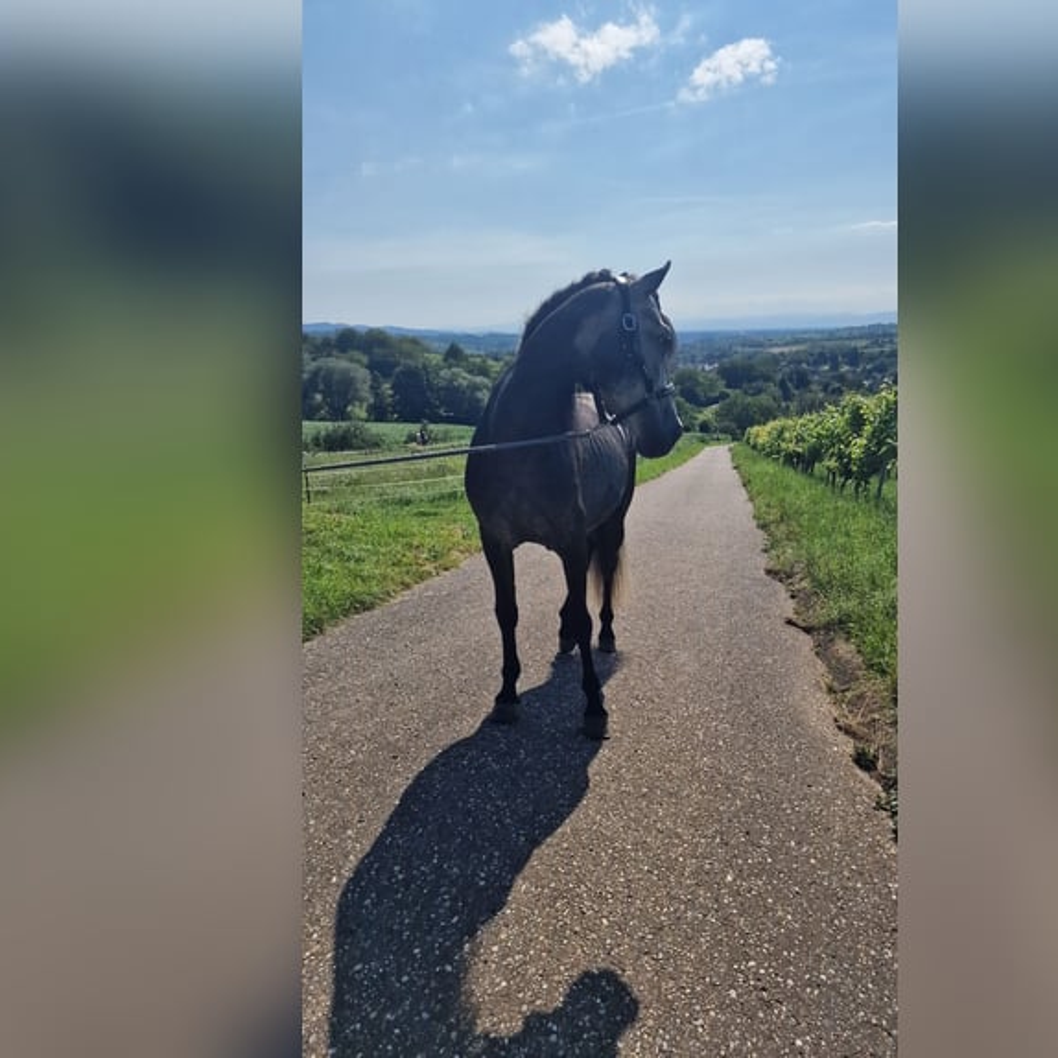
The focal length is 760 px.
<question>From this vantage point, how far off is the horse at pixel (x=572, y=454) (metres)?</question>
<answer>Roughly 3.11 meters from the viewpoint.</answer>
